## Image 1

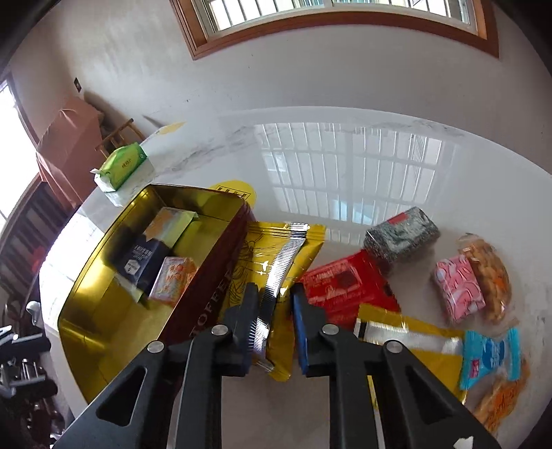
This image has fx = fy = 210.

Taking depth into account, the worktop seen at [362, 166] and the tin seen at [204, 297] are 0.230 m apart.
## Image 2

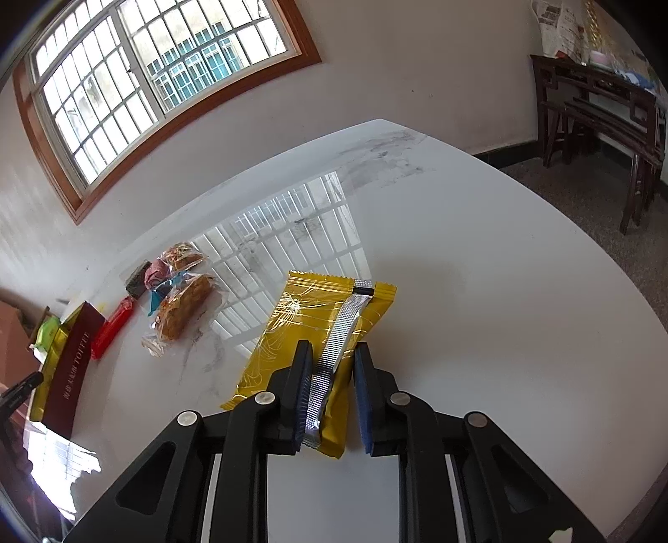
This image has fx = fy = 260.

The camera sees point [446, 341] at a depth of 0.128 m.
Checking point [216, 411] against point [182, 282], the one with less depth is point [216, 411].
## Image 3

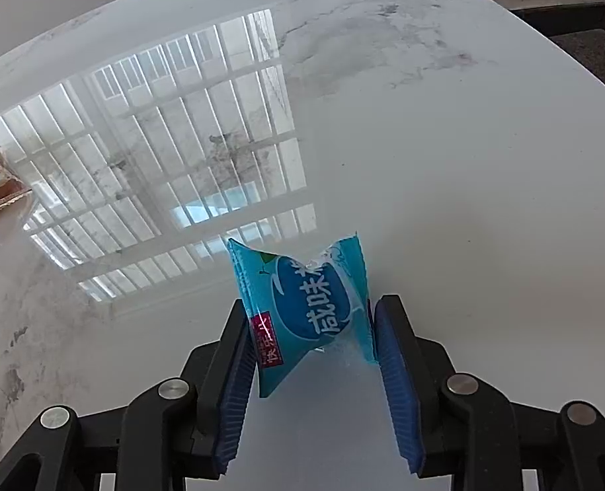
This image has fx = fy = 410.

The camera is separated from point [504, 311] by 0.125 m.
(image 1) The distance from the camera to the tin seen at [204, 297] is 0.141 m.
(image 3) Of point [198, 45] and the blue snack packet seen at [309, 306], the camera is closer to the blue snack packet seen at [309, 306].
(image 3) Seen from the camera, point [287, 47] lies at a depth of 0.244 m.
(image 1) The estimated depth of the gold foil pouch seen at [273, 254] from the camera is 0.135 m.
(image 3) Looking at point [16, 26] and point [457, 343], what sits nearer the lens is point [457, 343].
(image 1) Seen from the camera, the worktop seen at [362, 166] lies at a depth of 0.241 m.
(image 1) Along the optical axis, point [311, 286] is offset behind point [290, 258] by 0.029 m.
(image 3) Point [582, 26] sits 1.284 m from the camera.
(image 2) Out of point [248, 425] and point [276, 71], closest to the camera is point [248, 425].
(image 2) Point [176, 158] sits 0.910 m from the camera.
